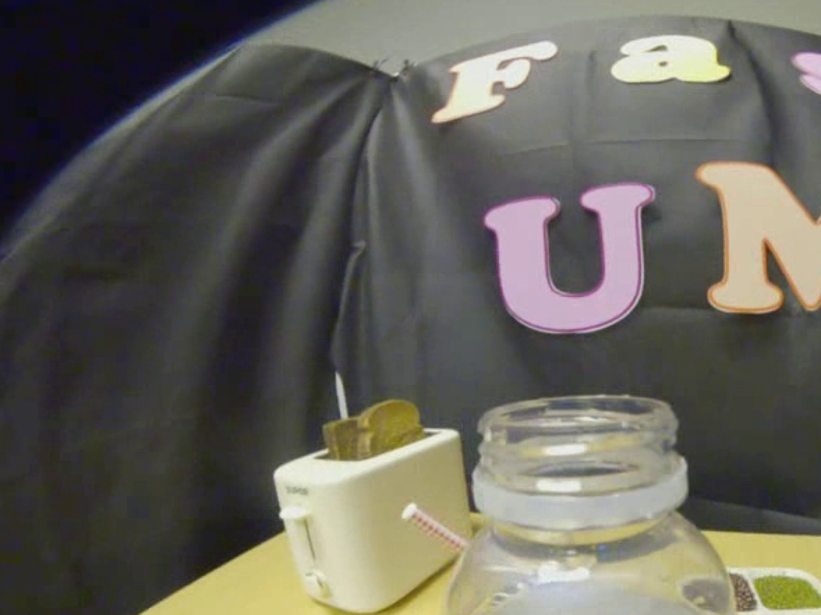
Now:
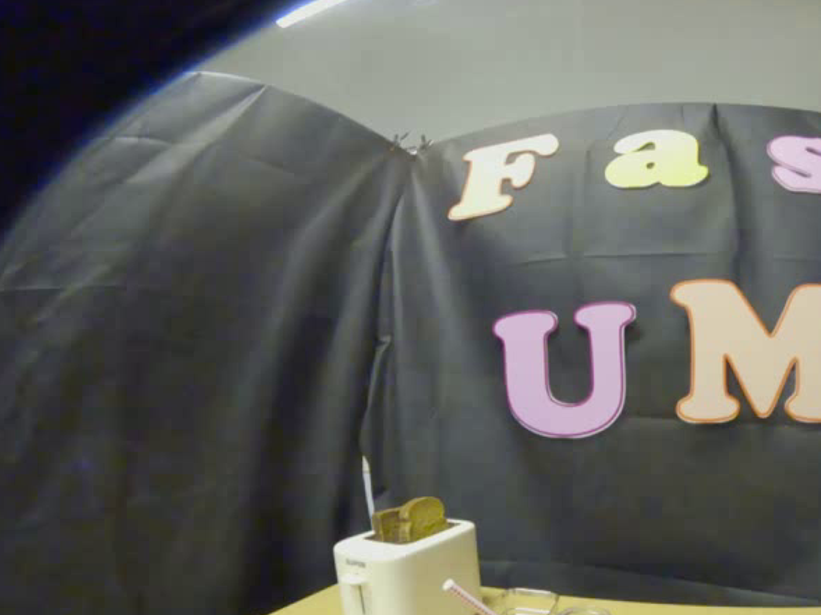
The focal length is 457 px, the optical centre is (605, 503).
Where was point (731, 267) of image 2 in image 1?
[764, 154]
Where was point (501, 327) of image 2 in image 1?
[492, 217]
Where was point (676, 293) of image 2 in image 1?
[703, 173]
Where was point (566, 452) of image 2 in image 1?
[572, 350]
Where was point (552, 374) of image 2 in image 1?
[554, 262]
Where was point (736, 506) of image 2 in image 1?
[779, 416]
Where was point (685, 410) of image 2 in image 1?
[718, 297]
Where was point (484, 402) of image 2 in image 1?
[473, 300]
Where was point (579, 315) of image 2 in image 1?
[586, 198]
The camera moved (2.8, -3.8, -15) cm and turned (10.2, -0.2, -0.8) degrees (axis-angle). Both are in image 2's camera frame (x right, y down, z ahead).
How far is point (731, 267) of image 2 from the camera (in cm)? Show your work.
Match in image 1: (764, 154)
Lens distortion: too large to triangulate
Depth ≈ 75.3 cm
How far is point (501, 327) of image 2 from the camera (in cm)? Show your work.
Match in image 1: (492, 217)
Lens distortion: too large to triangulate
Depth ≈ 92.4 cm
